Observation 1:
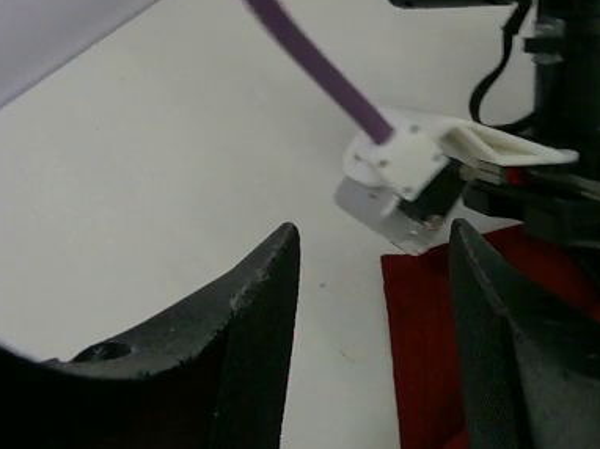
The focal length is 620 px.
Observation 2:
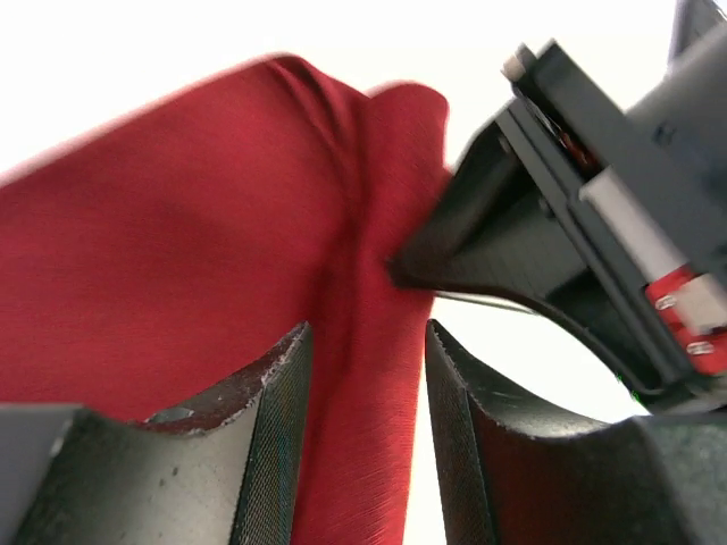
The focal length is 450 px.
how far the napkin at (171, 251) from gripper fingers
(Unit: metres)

0.085 metres away.

